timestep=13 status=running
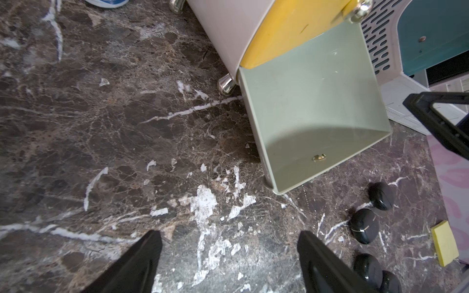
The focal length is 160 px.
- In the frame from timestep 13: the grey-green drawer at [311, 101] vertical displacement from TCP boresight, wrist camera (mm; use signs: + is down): -35
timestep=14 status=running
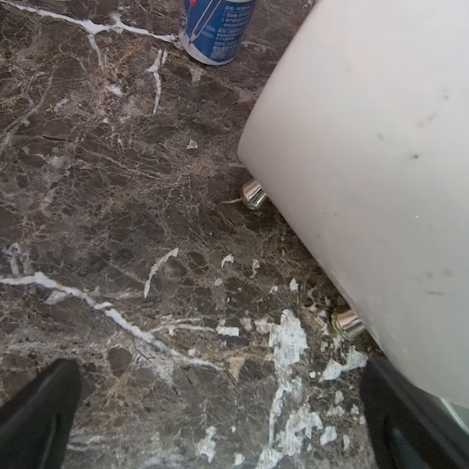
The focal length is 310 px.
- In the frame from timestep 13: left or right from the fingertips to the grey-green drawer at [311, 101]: right
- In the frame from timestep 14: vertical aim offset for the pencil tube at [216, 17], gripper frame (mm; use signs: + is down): -101
